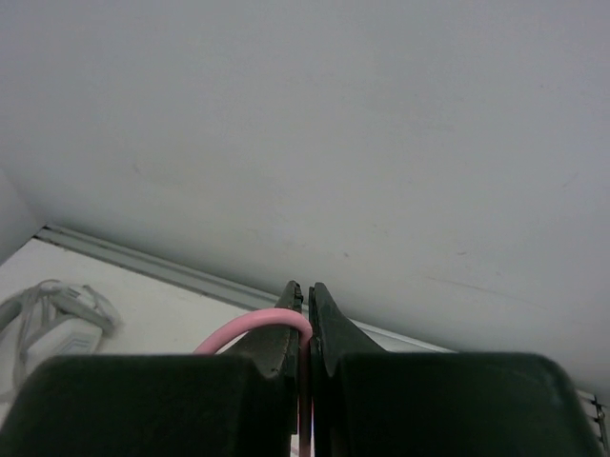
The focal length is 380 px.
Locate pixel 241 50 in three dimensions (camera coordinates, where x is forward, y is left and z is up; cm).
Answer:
(43.3, 7.9, 21.0)

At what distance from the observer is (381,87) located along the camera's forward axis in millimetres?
407

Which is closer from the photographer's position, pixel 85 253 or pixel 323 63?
pixel 323 63

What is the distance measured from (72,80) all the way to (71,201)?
326mm

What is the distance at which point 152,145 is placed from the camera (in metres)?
0.596

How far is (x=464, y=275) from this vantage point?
0.565 meters

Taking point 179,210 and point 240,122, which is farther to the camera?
point 179,210

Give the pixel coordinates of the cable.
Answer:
(245, 321)

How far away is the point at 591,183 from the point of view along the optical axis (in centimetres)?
40.3

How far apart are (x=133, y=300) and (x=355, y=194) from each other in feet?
1.551

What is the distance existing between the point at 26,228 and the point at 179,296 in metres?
0.476

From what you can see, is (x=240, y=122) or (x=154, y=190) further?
(x=154, y=190)

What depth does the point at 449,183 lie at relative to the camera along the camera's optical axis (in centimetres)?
46.3

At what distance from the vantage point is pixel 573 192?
0.418 meters

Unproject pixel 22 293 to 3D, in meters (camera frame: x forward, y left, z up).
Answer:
(0.641, 0.497, -0.108)

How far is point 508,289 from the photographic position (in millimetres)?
554

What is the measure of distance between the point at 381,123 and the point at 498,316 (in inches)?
14.99

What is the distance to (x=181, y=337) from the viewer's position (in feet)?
2.170
